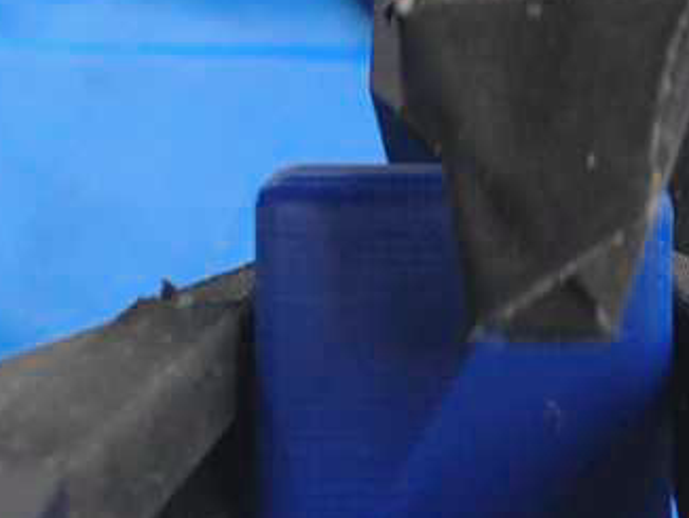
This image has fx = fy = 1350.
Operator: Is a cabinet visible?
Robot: no
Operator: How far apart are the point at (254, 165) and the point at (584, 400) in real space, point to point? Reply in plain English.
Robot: About 16.8 inches.
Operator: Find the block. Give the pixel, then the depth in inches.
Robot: (436, 411), 5.2 inches
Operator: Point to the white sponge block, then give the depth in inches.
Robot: I can't answer that: there isn't a white sponge block in the photo.
